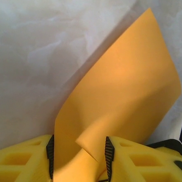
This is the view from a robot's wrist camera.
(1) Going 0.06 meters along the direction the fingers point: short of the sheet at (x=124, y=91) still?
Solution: No.
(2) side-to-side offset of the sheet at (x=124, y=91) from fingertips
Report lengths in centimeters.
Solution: My estimate is 3.2 centimeters to the right.
